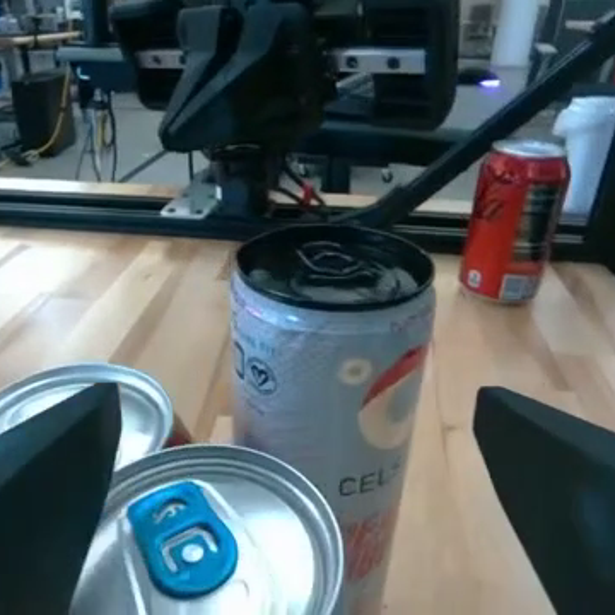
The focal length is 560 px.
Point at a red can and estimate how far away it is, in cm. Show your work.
Location: (523, 171)
Edges: (473, 211), (553, 228)
Apparent span = sqrt((553 - 473)^2 + (228 - 211)^2) = 82 px
Physical span ≈ 6.0 cm
Depth = focal length * physical span / apparent span = 560 * 6.0 / 82 = 41.0 cm
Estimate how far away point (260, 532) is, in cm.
11.9
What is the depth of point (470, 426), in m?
0.327
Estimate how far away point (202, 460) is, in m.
0.131
